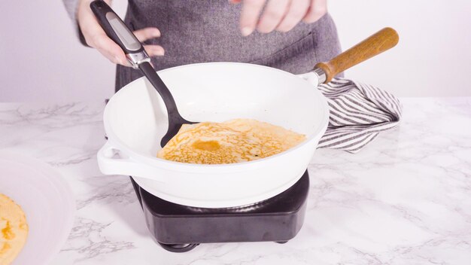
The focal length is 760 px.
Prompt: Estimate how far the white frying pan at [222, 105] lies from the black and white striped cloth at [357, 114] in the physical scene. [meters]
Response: 0.207 meters

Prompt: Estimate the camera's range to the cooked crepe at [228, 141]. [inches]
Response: 37.2 inches

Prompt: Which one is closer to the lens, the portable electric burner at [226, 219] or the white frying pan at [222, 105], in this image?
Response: The portable electric burner

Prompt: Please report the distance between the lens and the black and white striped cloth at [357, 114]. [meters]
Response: 1.114 meters

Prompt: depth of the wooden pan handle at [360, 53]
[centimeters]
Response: 104.0 centimeters

